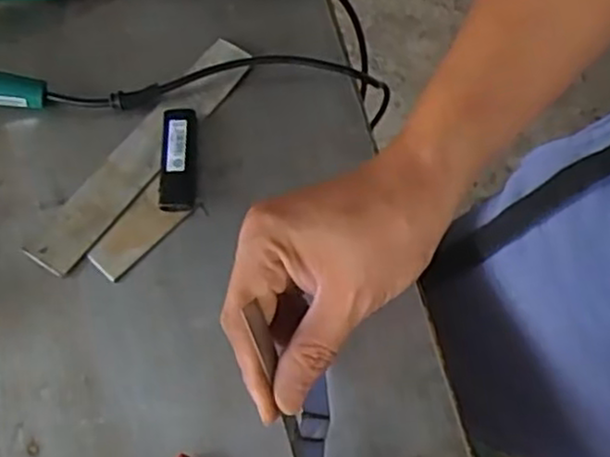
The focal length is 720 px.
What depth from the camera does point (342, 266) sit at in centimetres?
32.8

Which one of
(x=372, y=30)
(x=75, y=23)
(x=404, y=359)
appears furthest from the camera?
(x=372, y=30)

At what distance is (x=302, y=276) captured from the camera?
1.103 ft

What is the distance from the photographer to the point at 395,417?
1.445ft

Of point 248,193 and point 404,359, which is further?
point 248,193

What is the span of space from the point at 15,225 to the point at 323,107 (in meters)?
0.237

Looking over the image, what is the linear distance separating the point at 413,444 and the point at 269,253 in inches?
6.99

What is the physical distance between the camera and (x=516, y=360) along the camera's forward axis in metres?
0.486

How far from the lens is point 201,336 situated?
0.462 m

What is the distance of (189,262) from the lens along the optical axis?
47.8cm

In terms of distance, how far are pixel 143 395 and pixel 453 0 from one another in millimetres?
1361

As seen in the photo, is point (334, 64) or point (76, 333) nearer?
point (76, 333)

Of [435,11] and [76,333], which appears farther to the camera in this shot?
[435,11]

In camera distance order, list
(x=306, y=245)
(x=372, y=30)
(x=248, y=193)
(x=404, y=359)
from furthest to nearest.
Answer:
(x=372, y=30) → (x=248, y=193) → (x=404, y=359) → (x=306, y=245)

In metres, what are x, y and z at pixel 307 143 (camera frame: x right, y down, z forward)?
(0.002, -0.062, 0.529)

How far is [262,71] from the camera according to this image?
1.810ft

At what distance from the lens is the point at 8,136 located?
0.533 meters

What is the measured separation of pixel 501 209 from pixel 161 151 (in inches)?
9.63

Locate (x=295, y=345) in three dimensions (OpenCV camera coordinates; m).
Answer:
(-0.004, 0.055, 0.338)

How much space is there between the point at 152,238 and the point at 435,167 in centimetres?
22.7

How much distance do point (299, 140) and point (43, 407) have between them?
0.825 ft

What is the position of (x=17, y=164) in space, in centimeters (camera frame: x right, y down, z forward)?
(-20.8, -4.6, 52.0)

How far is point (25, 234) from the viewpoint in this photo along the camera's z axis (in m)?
0.492
